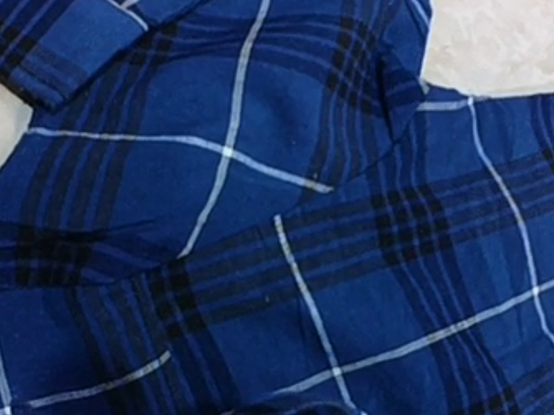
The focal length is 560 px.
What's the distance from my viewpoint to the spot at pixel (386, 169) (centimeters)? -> 25.3 cm.
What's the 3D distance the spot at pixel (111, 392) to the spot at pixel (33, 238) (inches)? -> 2.5 in.
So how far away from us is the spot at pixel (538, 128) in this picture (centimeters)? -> 29.7 cm.
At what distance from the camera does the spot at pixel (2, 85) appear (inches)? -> 8.7 in.
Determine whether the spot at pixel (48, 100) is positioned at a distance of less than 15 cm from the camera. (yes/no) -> No.
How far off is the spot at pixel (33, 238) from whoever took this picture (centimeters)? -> 19.4 cm.
